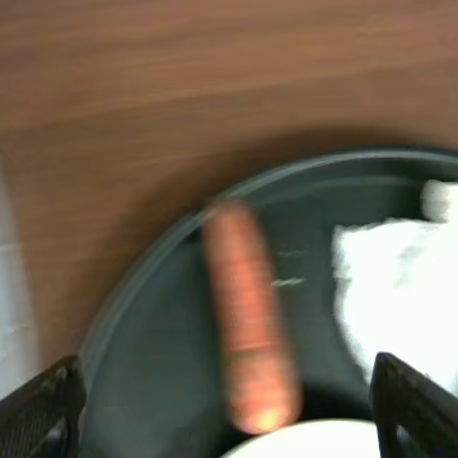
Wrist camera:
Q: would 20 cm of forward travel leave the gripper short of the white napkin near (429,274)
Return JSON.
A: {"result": false}
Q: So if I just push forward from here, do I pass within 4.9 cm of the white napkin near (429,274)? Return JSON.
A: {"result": false}
